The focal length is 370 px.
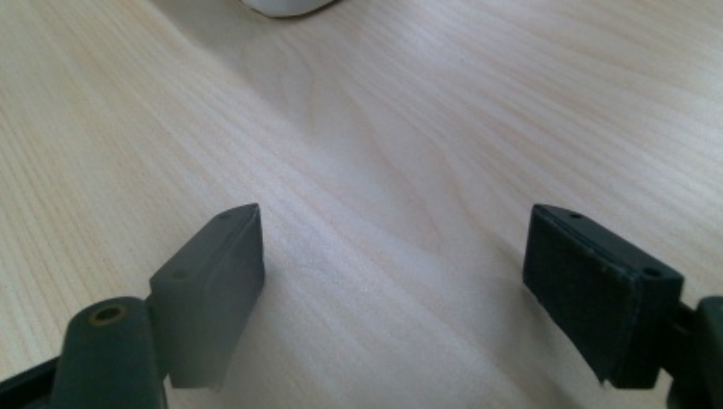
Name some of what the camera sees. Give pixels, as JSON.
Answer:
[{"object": "white holder", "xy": [282, 5]}]

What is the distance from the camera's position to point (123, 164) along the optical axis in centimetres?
12.4

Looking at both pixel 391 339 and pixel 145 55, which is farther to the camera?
pixel 145 55

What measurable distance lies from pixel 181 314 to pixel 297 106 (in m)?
0.094

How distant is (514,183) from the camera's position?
122 mm

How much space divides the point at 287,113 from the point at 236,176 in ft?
0.102

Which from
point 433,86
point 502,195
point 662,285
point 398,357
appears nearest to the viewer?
point 662,285

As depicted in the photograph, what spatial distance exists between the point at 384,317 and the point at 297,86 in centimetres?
9.3

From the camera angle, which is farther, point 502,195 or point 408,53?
point 408,53

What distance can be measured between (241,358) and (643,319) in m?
0.087

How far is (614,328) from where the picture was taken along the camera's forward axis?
6.5cm

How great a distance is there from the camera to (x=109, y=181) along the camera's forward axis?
0.397 ft

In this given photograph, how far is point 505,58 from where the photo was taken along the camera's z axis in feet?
0.498

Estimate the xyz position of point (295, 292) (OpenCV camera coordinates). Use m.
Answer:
(-0.018, 0.025, 0.103)

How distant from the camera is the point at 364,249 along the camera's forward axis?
0.110 meters

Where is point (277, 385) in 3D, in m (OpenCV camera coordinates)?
(-0.021, 0.045, 0.092)

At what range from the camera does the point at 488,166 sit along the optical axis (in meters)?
0.125

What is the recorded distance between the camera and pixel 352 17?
0.541ft
